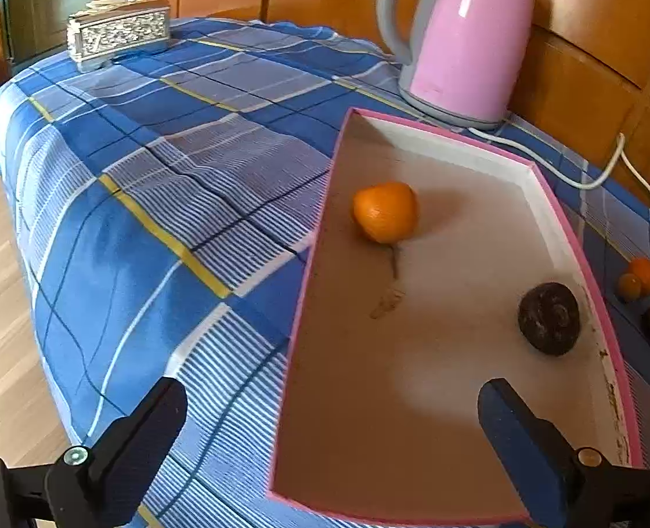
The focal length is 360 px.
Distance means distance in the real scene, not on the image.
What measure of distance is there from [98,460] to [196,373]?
10.7 cm

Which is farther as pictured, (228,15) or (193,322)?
(228,15)

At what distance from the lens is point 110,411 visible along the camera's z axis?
0.184 metres

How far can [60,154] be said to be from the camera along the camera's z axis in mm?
262

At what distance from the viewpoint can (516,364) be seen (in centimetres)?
17.7

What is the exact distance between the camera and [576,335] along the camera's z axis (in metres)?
0.173

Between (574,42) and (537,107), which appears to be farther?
(537,107)

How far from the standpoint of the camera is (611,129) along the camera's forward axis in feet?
1.300

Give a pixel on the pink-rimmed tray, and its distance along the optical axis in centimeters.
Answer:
(589, 278), 20.0 centimeters

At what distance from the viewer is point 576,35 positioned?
0.355m

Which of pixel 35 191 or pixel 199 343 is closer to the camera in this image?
pixel 199 343

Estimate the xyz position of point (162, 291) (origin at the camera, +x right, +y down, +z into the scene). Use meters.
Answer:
(-0.091, 0.015, 0.186)

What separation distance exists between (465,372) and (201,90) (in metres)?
0.401

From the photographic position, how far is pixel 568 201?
32.6cm

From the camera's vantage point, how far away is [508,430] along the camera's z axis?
0.269 ft

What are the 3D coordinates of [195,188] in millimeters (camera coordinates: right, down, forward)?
(-91, -54, 237)

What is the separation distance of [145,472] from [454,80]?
43.4 cm

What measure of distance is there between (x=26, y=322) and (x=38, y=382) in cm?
17.7
